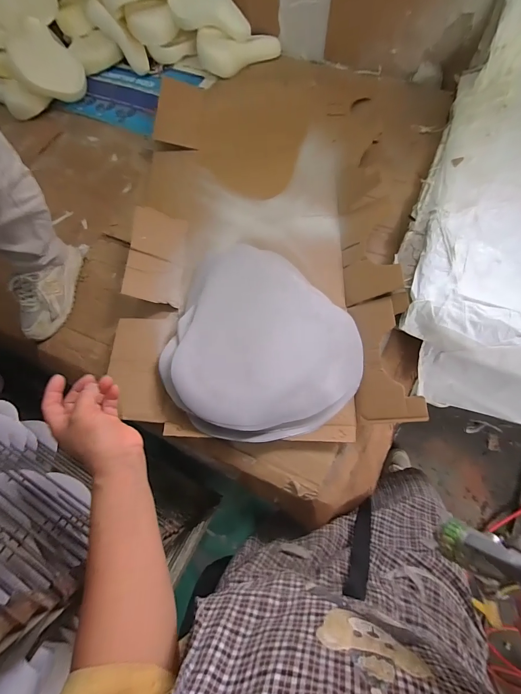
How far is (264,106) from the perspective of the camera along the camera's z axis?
888 mm

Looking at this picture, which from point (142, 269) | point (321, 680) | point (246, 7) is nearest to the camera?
point (321, 680)

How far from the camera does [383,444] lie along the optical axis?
0.625m

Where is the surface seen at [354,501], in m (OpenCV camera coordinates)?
(0.172, 0.285, 0.594)

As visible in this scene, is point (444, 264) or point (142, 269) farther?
point (142, 269)

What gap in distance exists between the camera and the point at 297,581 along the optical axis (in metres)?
0.338

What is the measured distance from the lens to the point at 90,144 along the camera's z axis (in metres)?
0.929

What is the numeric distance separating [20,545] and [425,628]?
0.468 m

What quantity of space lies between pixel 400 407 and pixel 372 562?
0.794 feet

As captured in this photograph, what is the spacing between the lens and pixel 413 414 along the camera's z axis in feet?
1.766

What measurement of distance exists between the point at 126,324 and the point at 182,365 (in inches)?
6.96

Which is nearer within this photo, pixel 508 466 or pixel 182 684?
pixel 182 684

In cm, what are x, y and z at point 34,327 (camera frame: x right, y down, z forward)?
(-49.7, -4.2, 70.9)

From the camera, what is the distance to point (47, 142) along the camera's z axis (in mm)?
963

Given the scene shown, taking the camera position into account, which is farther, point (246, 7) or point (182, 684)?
point (246, 7)

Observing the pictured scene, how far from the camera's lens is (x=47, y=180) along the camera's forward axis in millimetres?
850

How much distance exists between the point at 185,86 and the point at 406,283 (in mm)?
845

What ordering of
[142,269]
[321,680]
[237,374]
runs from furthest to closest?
[142,269] > [237,374] > [321,680]

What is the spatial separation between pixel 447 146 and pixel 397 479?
766 mm

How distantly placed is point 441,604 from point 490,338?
415 millimetres

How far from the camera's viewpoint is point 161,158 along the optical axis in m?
0.844

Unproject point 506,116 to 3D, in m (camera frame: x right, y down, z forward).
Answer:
(0.544, -0.510, 0.715)

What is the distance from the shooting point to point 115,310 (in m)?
0.730
